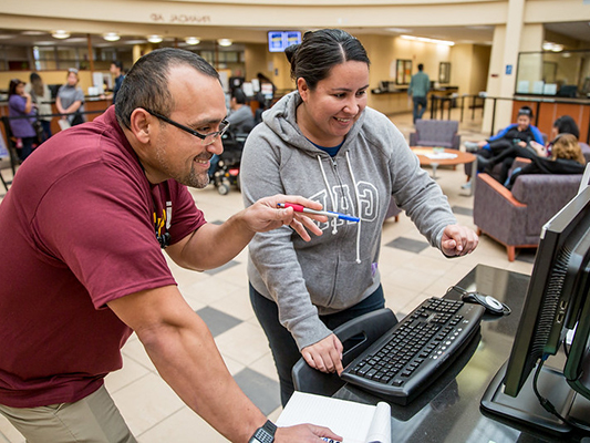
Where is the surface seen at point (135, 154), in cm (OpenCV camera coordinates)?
(-34, -14, 103)

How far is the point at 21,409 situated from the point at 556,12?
1220 cm

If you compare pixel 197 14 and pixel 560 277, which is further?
pixel 197 14

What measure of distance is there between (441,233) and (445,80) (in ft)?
66.1

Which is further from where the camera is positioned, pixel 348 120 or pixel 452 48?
pixel 452 48

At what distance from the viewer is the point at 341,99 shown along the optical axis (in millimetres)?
1309

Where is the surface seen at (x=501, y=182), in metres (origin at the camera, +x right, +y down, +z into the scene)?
(2.33, -0.44, 5.42)

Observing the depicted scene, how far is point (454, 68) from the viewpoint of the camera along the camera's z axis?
65.7ft

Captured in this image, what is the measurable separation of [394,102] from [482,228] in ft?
43.4

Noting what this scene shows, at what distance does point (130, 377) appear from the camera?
2542 millimetres

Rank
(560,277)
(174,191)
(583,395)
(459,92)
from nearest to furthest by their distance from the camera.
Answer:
(560,277)
(583,395)
(174,191)
(459,92)

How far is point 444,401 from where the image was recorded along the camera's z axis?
1.08 meters

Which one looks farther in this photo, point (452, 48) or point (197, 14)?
point (452, 48)

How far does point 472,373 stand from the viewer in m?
1.18

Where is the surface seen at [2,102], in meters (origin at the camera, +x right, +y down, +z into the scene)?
(-5.62, -2.29, 9.34)

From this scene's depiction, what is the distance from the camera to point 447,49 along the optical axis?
20012 millimetres

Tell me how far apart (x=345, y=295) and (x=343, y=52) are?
70 cm

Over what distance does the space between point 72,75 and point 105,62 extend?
42.5 ft

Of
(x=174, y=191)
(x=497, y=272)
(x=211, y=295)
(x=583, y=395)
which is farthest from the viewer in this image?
(x=211, y=295)

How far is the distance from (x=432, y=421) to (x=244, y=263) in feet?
10.6

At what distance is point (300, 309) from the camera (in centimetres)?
129

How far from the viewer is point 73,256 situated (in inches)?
31.5

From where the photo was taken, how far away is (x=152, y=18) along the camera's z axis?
37.6ft
